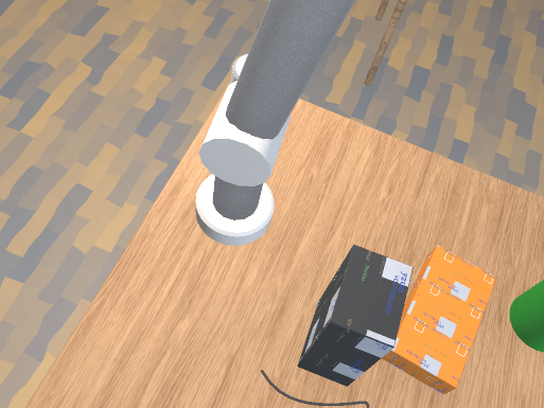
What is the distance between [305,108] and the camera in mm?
888

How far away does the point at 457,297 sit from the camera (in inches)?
27.96

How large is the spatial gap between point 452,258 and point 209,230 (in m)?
0.33

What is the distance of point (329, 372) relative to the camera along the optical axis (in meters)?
0.65

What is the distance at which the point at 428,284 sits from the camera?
71.3cm

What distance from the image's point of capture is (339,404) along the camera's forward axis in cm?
65.5

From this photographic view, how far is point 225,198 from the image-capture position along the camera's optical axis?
686 millimetres

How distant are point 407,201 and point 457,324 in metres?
0.21

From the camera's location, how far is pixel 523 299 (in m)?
0.73

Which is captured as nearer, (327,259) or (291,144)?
(327,259)

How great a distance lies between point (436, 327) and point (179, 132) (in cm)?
135.9

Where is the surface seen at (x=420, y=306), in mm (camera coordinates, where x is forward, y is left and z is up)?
(696, -187, -130)

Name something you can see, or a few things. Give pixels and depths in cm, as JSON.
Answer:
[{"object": "box", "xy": [441, 320], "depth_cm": 69.0}]

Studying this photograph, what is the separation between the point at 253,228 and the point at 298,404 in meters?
0.23

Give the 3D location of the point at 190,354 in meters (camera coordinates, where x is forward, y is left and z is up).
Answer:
(0.662, 0.100, -0.184)

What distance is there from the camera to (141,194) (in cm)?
173.0
